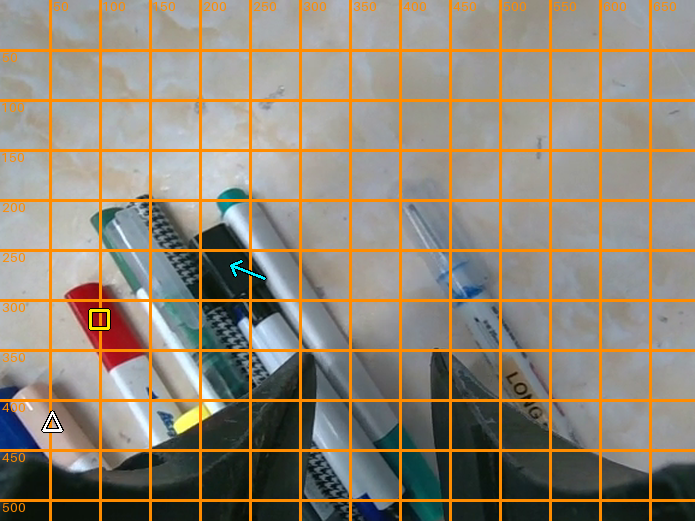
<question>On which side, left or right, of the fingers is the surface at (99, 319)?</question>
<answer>left</answer>
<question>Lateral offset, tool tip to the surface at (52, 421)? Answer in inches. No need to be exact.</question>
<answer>4 inches left</answer>
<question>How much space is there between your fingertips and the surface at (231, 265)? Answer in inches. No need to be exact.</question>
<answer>around 2 inches</answer>
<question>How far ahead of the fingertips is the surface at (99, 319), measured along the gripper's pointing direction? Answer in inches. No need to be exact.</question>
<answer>around 1 inch</answer>
